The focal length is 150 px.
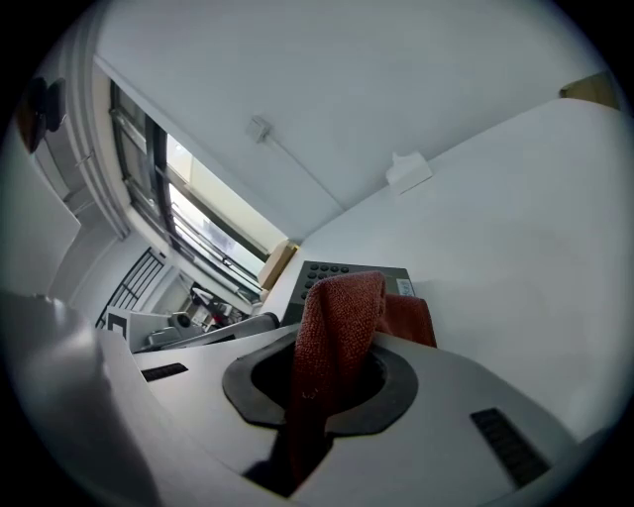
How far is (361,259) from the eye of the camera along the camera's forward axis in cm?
31.1

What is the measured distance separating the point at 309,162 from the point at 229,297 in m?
3.71

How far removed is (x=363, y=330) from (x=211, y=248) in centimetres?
255.9

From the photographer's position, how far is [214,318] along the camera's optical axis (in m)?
2.98

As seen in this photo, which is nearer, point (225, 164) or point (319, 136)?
point (319, 136)

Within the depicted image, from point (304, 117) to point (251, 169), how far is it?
35.0cm

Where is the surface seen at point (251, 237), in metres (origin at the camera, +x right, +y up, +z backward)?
(-0.768, 0.173, -1.534)

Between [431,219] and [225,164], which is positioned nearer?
[431,219]

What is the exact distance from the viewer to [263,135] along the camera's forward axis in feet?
1.58

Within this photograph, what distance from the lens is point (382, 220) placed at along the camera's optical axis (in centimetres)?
33.7

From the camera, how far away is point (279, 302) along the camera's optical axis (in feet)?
1.60

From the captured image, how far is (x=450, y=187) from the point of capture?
215mm

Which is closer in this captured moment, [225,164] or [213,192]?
[225,164]

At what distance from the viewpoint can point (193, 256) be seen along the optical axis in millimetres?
2798

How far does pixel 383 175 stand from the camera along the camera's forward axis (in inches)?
19.17

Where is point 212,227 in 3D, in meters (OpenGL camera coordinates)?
(-1.366, 0.323, -1.617)

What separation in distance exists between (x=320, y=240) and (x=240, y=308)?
358.3 cm

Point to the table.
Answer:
(515,228)
